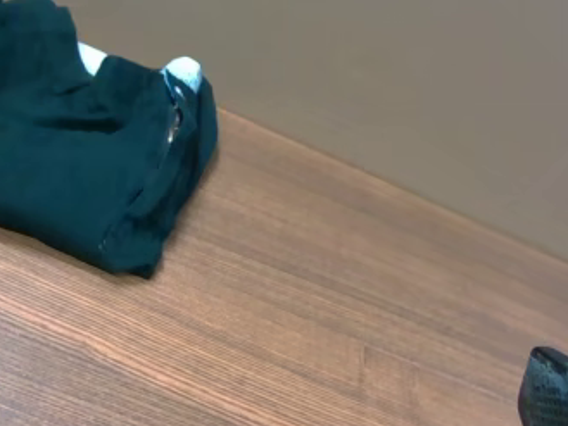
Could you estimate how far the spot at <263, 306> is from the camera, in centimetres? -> From the viewpoint of this photo, the spot at <263, 306> is 37.7cm away.
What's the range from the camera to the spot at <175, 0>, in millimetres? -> The distance from the camera to the spot at <175, 0> is 552mm.
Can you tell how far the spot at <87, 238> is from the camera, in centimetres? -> The camera sees the spot at <87, 238> at a depth of 32.8cm.
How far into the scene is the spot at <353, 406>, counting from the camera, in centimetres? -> The z-distance from the camera to the spot at <353, 406> is 34.2cm.
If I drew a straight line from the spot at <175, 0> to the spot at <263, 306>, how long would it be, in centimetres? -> In the real scene, the spot at <175, 0> and the spot at <263, 306> are separated by 34.2cm, point to point.
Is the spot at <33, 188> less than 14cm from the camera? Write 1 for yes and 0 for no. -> 0
